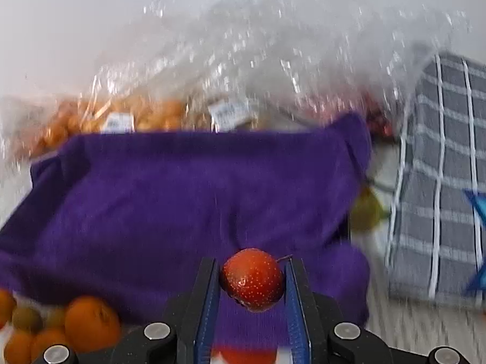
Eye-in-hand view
<question>If depth keying removed only the more distant of the orange at <94, 329> and the small red fruit at <252, 278>, would the small red fruit at <252, 278> stay in the picture?</question>
<answer>Yes</answer>
<question>For an observer opposite the camera and looking at it, does the small red fruit at <252, 278> appear to the right of the orange at <94, 329>?</question>
<answer>No</answer>
<question>Slicing the image top to bottom at a point between the orange at <94, 329> and the small red fruit at <252, 278>, would the orange at <94, 329> be in the left or right half?</question>
<answer>Left</answer>
